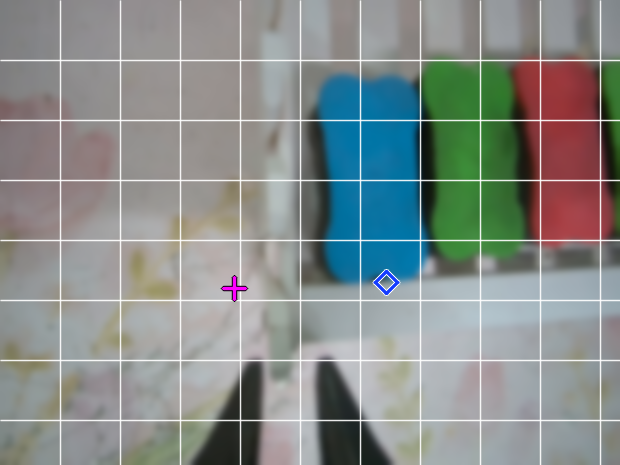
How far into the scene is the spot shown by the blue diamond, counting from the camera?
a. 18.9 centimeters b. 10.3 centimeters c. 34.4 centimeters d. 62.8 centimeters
b
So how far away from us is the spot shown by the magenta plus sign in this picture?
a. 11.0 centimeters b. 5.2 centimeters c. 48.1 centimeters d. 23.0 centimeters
d
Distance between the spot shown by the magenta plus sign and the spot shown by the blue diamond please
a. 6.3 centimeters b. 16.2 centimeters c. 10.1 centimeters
b
